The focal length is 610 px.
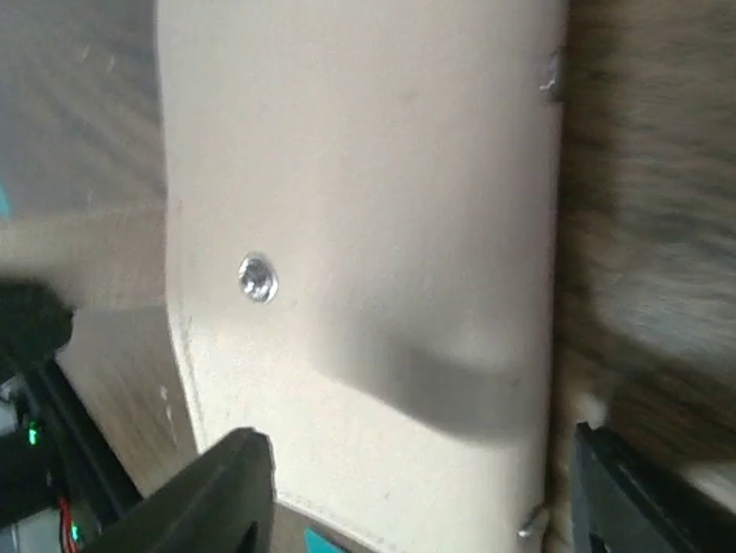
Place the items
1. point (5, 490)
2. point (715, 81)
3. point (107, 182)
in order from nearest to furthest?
point (715, 81), point (107, 182), point (5, 490)

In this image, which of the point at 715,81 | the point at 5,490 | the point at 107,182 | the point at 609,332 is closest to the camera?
the point at 715,81

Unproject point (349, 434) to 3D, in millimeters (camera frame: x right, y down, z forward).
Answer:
(-3, 28, 111)

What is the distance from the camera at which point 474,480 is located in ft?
0.322

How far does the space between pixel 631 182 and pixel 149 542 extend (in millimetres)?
72

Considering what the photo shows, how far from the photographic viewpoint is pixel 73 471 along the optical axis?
39.7 centimetres

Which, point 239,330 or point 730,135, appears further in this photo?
point 239,330

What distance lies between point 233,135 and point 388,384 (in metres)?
0.051

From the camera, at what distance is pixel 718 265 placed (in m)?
0.074

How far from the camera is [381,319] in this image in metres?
0.097

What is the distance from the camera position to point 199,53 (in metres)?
0.109

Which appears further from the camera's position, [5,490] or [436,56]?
[5,490]

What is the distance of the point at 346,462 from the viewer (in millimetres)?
115

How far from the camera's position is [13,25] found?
302 mm

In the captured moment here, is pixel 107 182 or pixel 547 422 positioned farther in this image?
pixel 107 182

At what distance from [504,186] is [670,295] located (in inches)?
1.07

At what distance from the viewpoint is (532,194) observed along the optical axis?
8.1 cm

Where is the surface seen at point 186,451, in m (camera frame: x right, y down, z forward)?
(-0.073, 0.070, 0.252)

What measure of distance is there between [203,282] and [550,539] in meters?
0.081

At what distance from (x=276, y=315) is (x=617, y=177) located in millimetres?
64

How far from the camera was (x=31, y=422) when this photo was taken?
1.426 feet

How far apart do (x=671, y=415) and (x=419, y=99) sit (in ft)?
0.188

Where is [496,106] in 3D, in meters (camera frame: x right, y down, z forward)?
(0.017, -0.022, 0.076)
